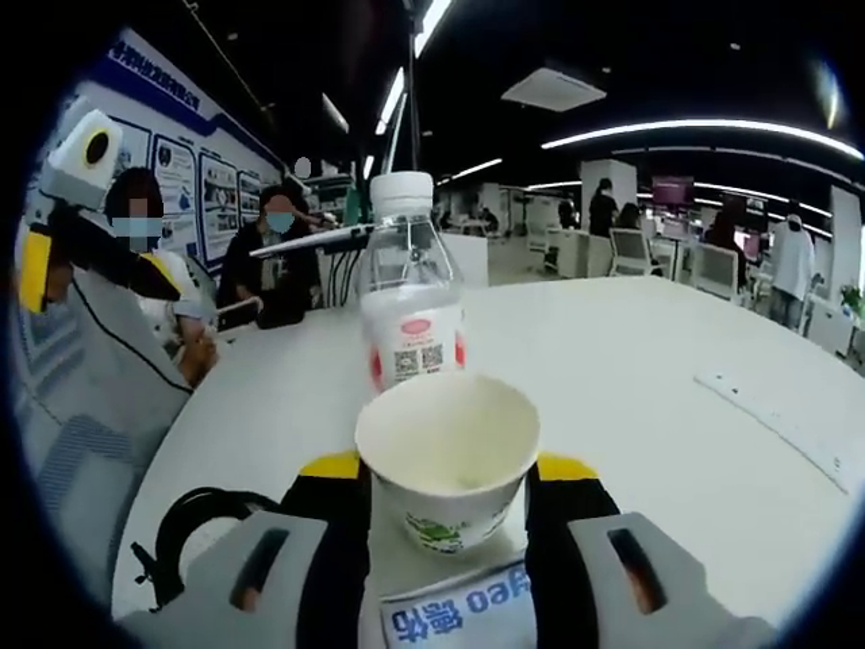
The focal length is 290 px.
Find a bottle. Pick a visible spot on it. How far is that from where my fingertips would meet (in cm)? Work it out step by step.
Where the fingertips would meet: at (468, 445), depth ≈ 12.8 cm
Bottle: at (410, 280), depth ≈ 13.1 cm
Ahead = object depth - fingertip depth = 13.1 - 12.8 = 0.3 cm
Right of the fingertips ≈ -2.7 cm
Down from the fingertips ≈ -7.8 cm
Straight-line distance = √(ahead² + right² + down²) = √(0.3² + (-2.7)² + (-7.8)²) = 8.3 cm
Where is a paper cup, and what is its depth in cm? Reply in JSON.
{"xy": [449, 440], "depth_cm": 12.2}
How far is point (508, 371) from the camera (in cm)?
29.1
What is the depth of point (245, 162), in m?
2.526
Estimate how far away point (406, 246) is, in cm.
13.1
